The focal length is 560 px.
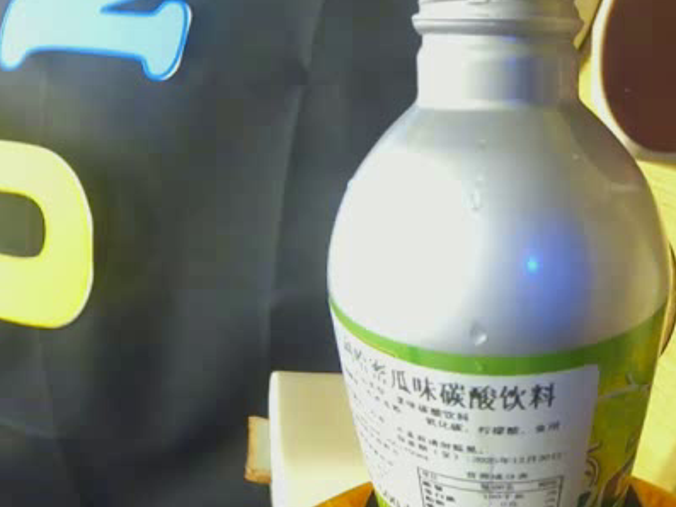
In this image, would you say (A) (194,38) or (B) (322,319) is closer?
(A) (194,38)

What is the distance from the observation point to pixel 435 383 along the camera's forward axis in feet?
0.267

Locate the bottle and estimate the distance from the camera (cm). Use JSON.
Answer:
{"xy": [499, 283], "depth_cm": 7.3}

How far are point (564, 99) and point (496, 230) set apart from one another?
0.029 m

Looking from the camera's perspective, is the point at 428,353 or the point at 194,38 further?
the point at 194,38

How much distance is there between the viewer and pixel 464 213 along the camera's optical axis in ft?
0.247

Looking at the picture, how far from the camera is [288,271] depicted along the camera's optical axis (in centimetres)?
72.3

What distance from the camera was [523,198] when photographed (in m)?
0.074

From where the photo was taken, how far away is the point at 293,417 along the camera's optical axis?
0.474m

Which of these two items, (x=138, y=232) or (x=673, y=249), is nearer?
(x=673, y=249)

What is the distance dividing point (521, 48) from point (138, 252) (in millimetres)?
700

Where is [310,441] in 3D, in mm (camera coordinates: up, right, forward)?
(-175, -30, 440)

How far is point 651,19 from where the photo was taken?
0.402 feet

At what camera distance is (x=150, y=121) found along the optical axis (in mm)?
659

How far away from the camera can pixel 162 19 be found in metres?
0.619

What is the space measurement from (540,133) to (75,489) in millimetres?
1042

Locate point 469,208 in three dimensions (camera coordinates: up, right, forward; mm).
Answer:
(7, 18, 75)

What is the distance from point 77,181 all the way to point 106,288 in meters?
0.166
